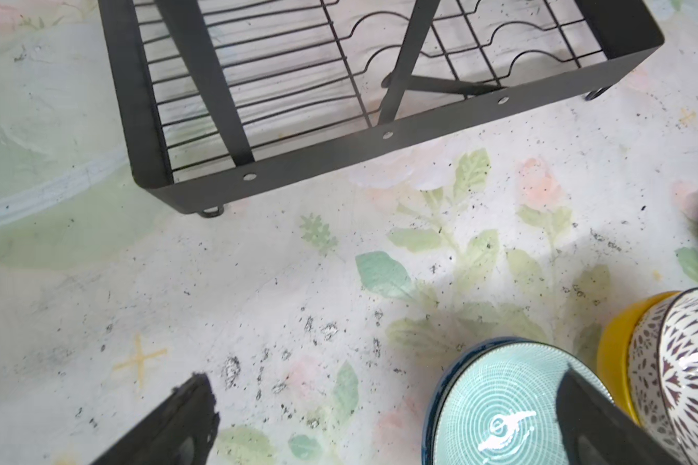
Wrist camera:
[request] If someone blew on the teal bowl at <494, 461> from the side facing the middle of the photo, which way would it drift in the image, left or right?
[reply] right
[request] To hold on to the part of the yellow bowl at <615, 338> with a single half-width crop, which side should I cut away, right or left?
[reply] left
